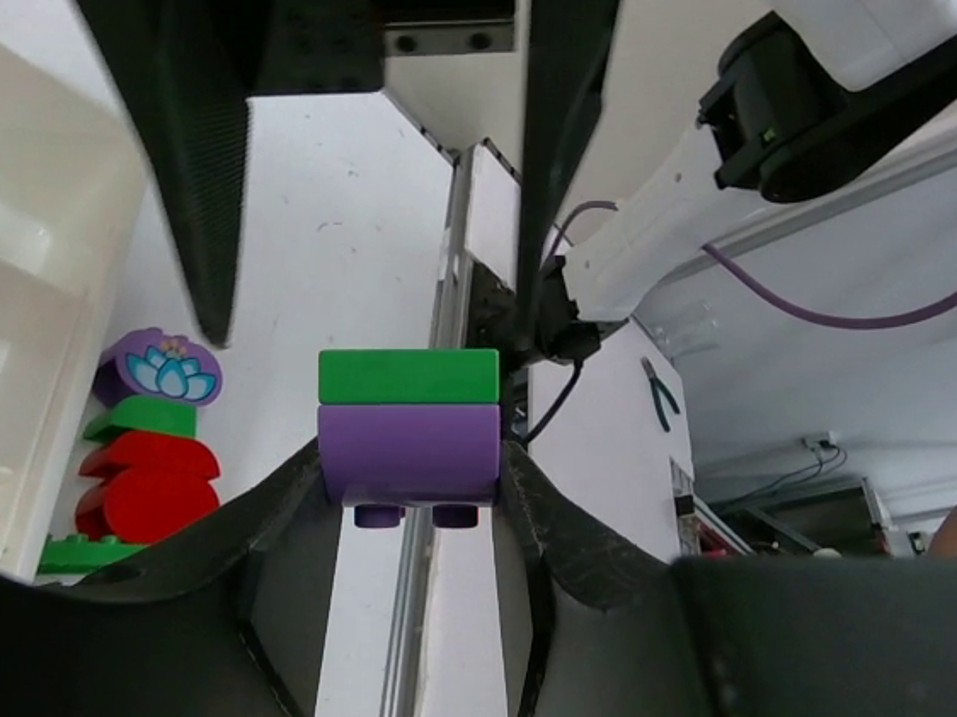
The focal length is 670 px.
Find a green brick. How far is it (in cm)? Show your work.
Position in the image: (368, 375)
Edges: (319, 376), (498, 376)
Span in pixels = 498 - 319 = 179 px
Real span ≈ 3.1 cm
Depth = focal length × real span / span in pixels = 670 × 3.1 / 179 = 11.6 cm
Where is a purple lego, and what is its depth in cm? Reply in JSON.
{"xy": [155, 363], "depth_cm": 36.0}
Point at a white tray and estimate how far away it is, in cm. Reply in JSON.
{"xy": [28, 183], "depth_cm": 34.4}
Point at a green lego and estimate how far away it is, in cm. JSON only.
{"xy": [140, 412], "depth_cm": 34.5}
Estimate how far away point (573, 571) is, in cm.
7.5
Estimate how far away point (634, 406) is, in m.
0.975
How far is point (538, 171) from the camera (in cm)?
13.7
